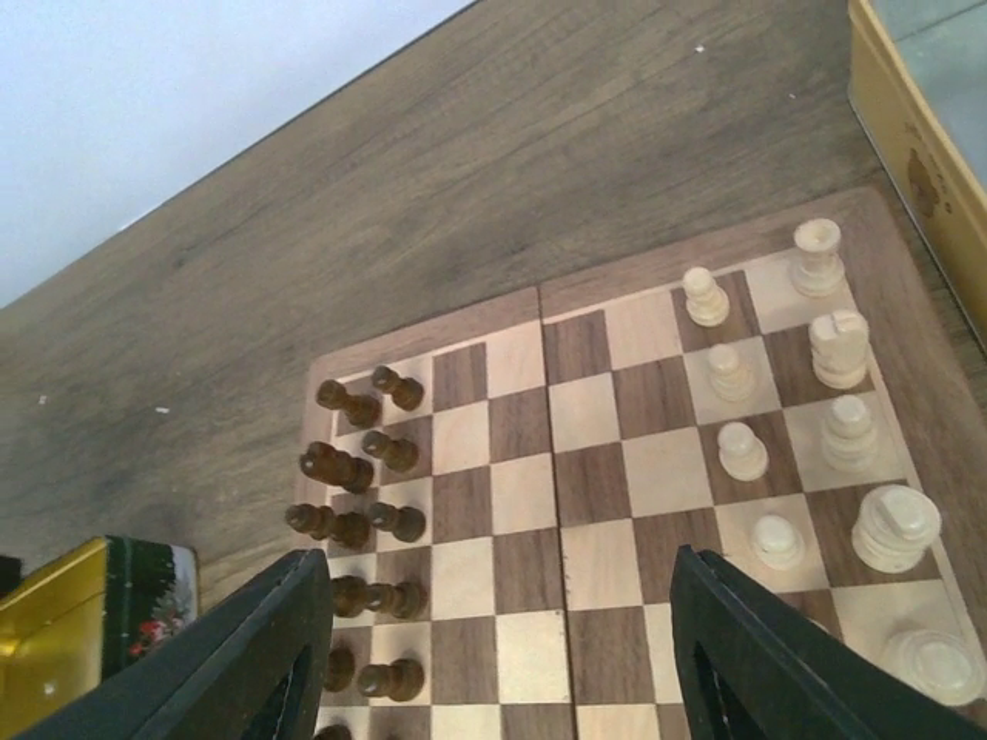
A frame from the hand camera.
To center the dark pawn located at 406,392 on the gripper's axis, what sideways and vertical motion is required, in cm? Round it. 4 cm to the left; 6 cm down
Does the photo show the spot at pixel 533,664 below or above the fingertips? Below
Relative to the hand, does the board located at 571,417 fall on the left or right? Right
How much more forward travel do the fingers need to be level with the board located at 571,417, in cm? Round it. 15 cm
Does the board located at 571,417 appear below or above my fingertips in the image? Above
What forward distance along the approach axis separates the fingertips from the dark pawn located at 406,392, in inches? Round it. 7 in
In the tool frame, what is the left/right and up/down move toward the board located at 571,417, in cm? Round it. 3 cm to the right; 5 cm down
